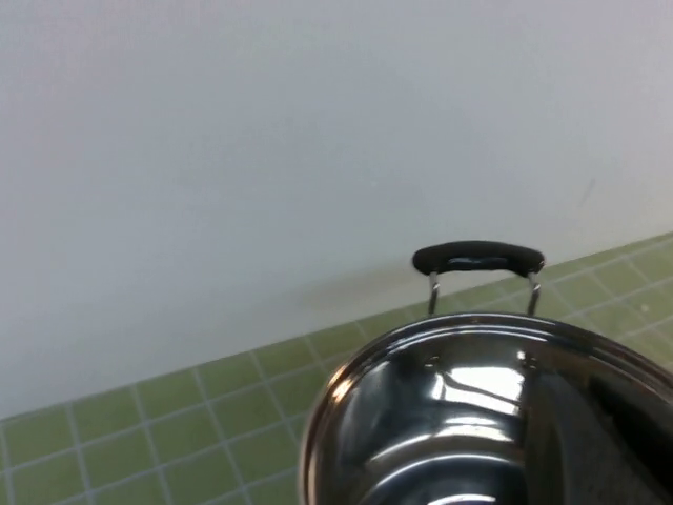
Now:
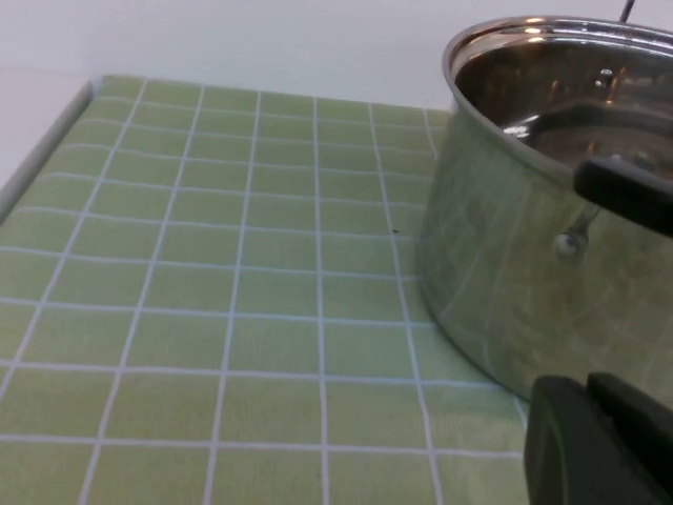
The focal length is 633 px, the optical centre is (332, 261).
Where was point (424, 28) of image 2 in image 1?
[226, 294]
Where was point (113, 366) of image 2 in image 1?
out of view
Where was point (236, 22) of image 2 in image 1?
[17, 360]
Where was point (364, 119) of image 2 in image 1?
[195, 400]
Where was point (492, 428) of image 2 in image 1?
out of view
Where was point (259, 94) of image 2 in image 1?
[70, 411]
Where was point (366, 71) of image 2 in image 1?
[179, 345]
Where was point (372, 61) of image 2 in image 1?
[183, 336]
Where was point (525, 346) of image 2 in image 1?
out of view
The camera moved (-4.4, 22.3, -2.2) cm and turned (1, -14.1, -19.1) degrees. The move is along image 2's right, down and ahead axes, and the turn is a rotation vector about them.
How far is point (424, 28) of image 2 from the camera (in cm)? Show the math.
Match in image 1: (226, 294)
Lens distortion: small
Without the rotation = (226, 294) rotated by (-1, 14.1, 19.1) degrees = (373, 294)
Shift in y = 294 - 28 = 266 px
Pixels from centre = 294 - 261 = 33 px
Depth = (focal length * move down - pixels from centre * move ahead) / shift = (633 * 22.3 - 33 * (-2.2)) / 266 = (14115.9 - (-72.6)) / 266 = 14188.5 / 266 = 53.3 cm
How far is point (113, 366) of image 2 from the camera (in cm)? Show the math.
Match in image 1: out of view, so can't triangulate
Depth by eye: about 31.0 cm
